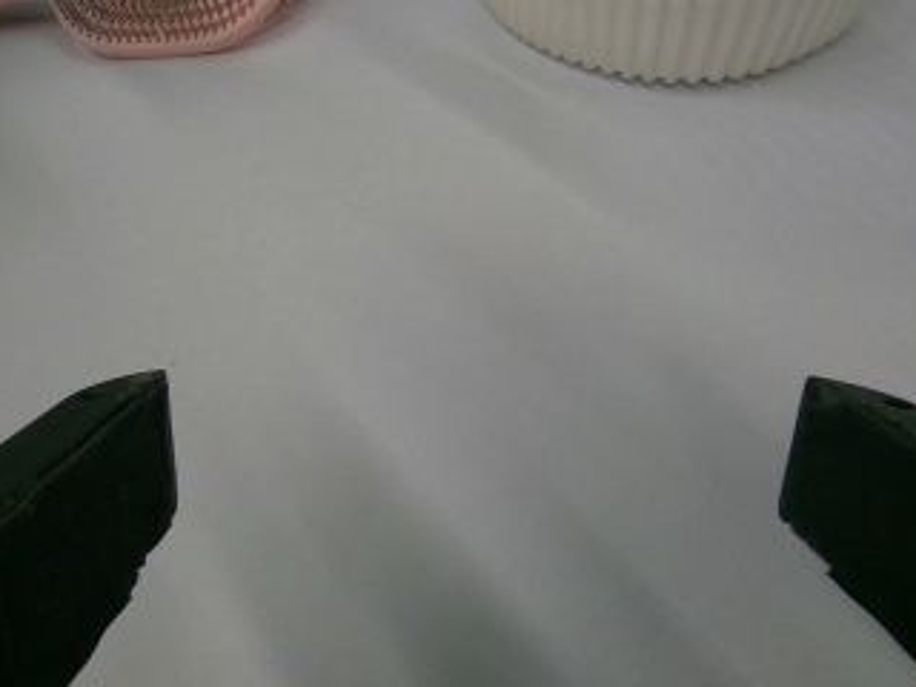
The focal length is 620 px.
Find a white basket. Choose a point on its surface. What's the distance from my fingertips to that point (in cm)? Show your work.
Where the fingertips would meet: at (463, 379), depth ≈ 11.2 cm
White basket: at (691, 41), depth ≈ 19.7 cm
Forward = object depth - fingertip depth = 19.7 - 11.2 = 8.5 cm
Right of the fingertips ≈ 7.9 cm
Down from the fingertips ≈ -10.3 cm
Distance = √(forward² + right² + down²) = √(8.5² + 7.9² + (-10.3)²) = 15.5 cm
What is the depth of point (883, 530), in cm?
7.2
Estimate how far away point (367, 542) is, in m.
0.140
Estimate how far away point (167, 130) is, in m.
0.244
